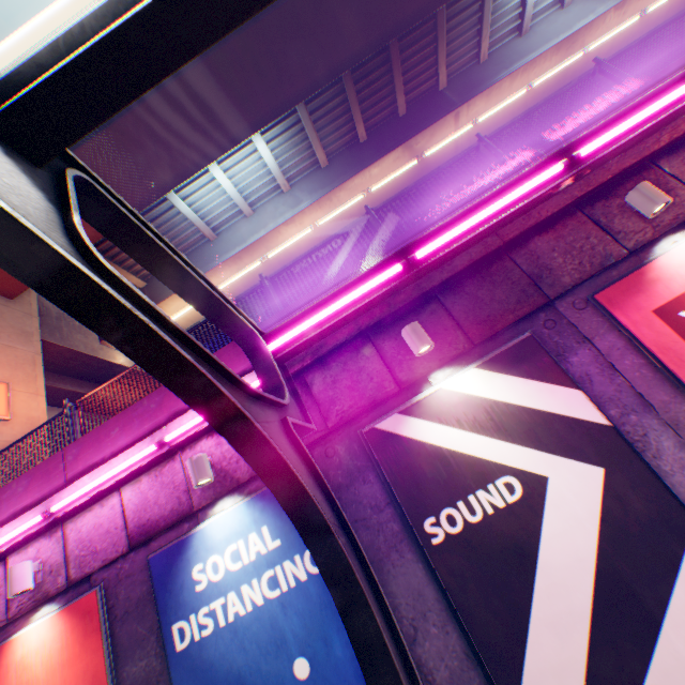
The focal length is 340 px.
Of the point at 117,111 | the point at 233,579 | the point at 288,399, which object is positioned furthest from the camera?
the point at 233,579

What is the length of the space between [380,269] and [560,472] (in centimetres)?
326

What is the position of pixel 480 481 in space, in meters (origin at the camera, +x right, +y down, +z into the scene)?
(1.67, 1.68, 4.16)

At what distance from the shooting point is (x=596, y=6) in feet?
40.3

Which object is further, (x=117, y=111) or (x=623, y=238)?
(x=623, y=238)

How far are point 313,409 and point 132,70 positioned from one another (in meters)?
4.18

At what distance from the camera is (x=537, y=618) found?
3.59 metres

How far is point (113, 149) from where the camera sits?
8.76 meters

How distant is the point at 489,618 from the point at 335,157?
14256mm

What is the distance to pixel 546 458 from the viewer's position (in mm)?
4043

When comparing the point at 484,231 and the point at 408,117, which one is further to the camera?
the point at 408,117

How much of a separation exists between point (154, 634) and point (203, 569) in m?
1.16

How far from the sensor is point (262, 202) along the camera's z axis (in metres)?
13.7

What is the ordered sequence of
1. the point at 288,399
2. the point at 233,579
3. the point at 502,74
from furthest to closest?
1. the point at 502,74
2. the point at 233,579
3. the point at 288,399

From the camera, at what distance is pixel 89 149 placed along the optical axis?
8.52 meters

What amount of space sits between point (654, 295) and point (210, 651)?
7.20 m

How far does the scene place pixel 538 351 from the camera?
446 cm

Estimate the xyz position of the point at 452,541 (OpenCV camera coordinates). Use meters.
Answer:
(1.29, 2.34, 4.04)

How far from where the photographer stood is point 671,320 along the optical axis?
13.6 ft

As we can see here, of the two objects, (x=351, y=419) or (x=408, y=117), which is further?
(x=408, y=117)

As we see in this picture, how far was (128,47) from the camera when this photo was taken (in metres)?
2.00

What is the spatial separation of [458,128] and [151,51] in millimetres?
14217

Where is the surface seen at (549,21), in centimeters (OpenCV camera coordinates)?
(767, -1187, 1268)
